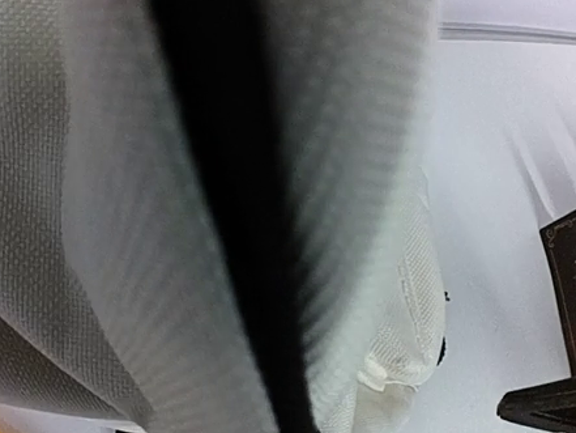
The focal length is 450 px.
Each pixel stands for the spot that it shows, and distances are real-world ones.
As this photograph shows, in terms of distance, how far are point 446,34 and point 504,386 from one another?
16.32 inches

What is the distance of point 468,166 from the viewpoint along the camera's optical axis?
0.414 m

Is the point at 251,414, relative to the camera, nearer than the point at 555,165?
Yes

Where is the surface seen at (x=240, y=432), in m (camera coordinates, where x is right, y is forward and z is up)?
(-0.007, 0.058, -0.031)

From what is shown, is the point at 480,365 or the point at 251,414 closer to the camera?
the point at 251,414

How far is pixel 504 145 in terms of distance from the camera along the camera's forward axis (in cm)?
43.4

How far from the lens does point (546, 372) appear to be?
0.336m

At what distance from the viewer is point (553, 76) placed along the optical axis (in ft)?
1.650

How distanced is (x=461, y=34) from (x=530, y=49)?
10.9 centimetres

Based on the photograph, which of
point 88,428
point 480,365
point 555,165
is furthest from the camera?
point 555,165

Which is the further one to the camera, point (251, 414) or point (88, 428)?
point (88, 428)

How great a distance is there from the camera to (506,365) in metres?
0.335

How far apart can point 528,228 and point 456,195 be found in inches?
3.33

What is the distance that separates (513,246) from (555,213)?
7.7cm

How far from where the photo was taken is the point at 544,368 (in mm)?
338

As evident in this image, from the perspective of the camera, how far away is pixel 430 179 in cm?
40.0

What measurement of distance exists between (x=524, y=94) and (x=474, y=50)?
0.270 feet

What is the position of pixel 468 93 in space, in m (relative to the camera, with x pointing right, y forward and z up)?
(0.202, 0.458, 0.137)

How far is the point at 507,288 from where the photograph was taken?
365 millimetres

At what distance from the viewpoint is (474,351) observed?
0.336m

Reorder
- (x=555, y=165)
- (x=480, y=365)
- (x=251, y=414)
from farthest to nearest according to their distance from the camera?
(x=555, y=165) → (x=480, y=365) → (x=251, y=414)

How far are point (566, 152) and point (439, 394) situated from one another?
32.3 centimetres

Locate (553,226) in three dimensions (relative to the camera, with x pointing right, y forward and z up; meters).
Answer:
(0.258, 0.382, -0.011)
